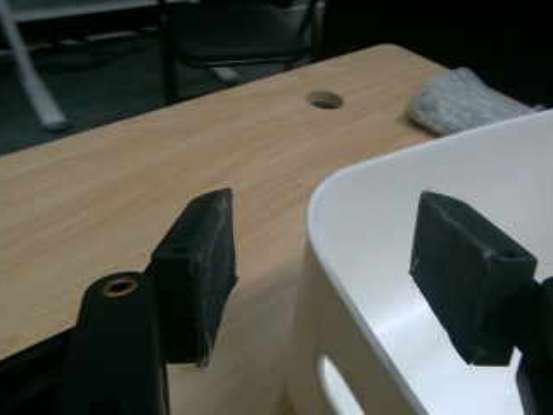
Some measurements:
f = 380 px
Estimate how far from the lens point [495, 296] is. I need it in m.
Approx. 0.072 m.

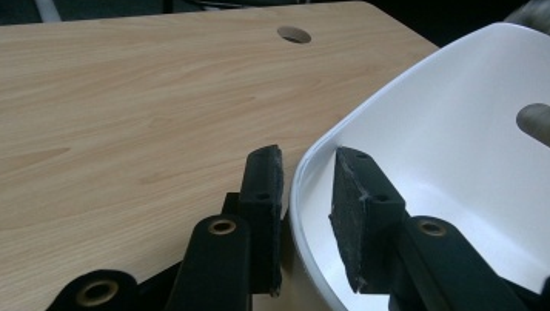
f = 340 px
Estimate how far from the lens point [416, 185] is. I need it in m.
Approx. 0.266 m.

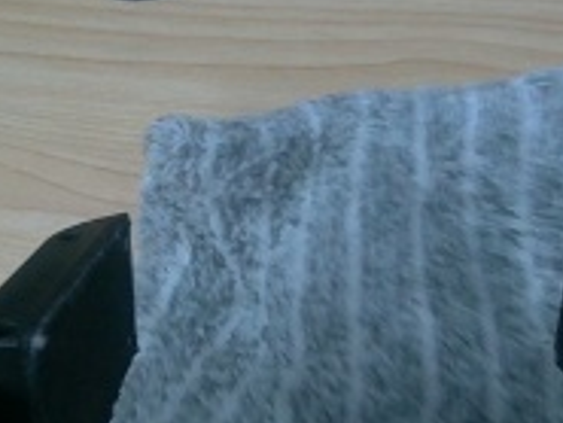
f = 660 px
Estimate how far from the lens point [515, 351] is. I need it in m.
Approx. 0.129 m.

